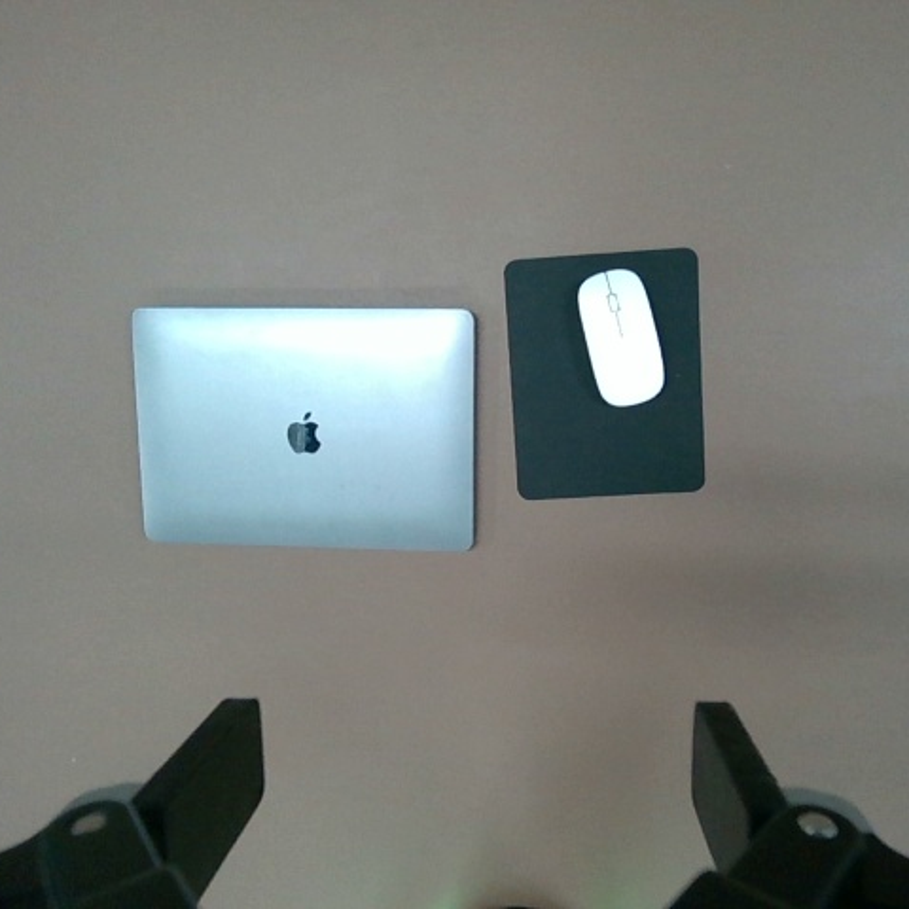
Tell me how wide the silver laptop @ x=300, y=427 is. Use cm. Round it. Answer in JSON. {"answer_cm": 21}
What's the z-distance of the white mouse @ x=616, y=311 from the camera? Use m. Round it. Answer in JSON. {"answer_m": 0.60}
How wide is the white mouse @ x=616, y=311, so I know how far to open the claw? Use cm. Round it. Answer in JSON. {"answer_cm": 6}
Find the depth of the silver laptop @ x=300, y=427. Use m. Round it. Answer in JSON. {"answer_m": 0.65}
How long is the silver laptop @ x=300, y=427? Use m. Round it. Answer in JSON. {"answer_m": 0.30}
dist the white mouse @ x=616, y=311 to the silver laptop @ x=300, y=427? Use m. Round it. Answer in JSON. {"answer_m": 0.29}
